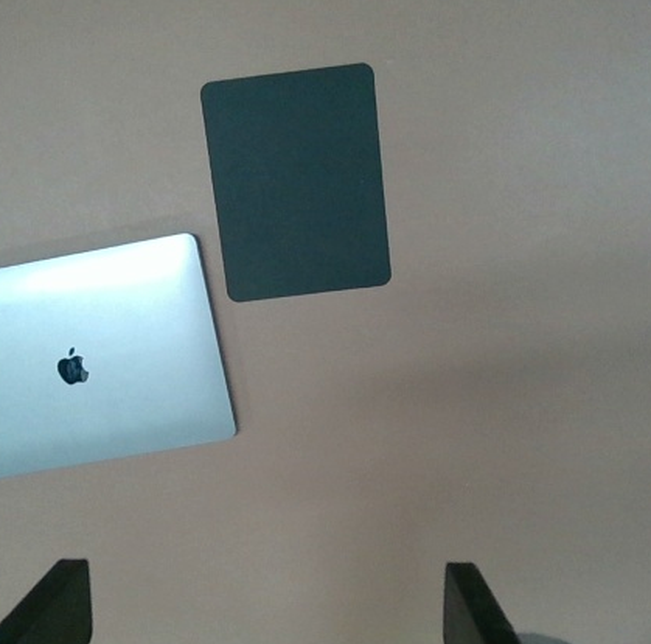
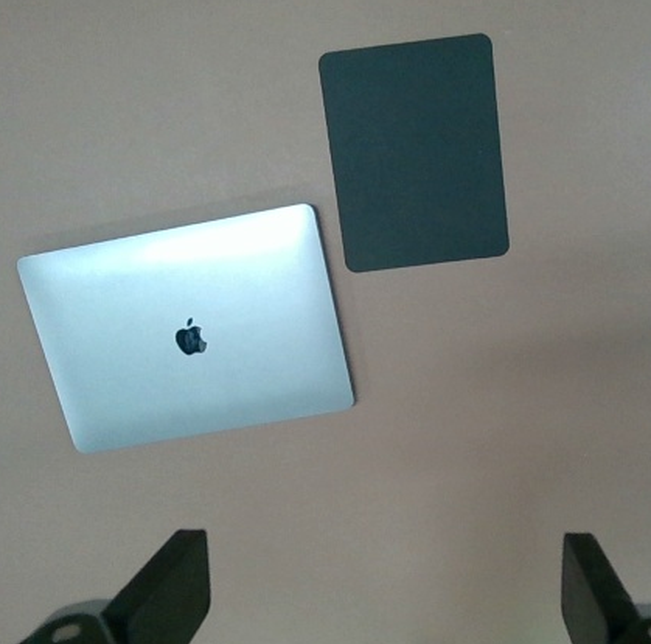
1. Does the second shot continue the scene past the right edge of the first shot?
No
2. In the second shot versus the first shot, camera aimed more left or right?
Left
